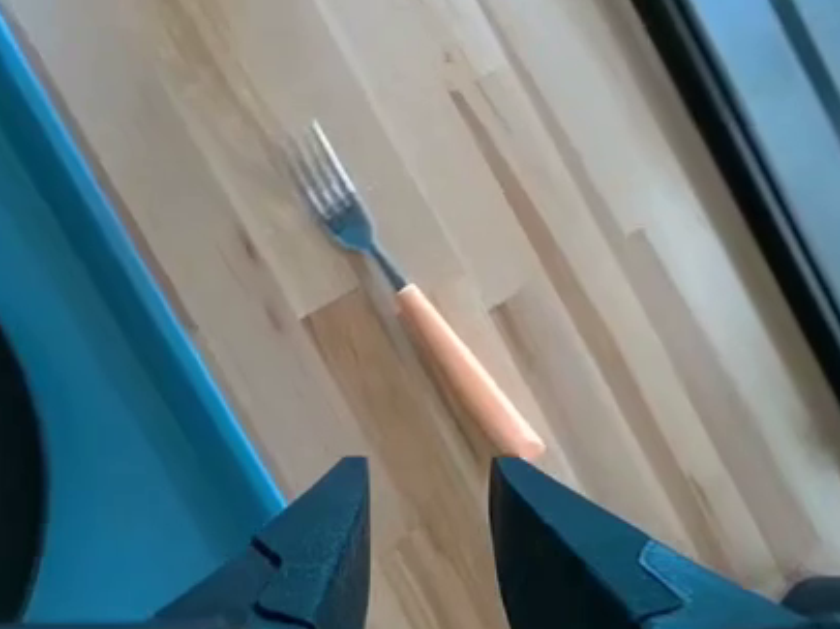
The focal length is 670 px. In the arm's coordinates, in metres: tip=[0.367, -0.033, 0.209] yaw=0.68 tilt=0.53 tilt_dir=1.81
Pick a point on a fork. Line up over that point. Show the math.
Fork: pixel (464, 369)
Spot straight below the gripper: (284, 456)
Error right in the picture: about 0.091 m
Error up in the picture: about 0.044 m
Picture right, in the arm's axes = (cos(yaw), sin(yaw)) = (cos(0.68), sin(0.68)) = (0.778, 0.629)
Picture up, in the arm's axes = (-sin(yaw), cos(yaw)) = (-0.629, 0.778)
Move = error right * picture right + error up * picture up = 0.091 * (0.778, 0.629) + 0.044 * (-0.629, 0.778) = (0.043, 0.091) m
Goal = tip + move = (0.367, -0.033) + (0.043, 0.091) = (0.410, 0.058) m
Distance to move = sqrt(0.043^2 + 0.091^2) = 0.101 m
Already lined up (within 0.02 m)? 0.101 >= 0.02, so no
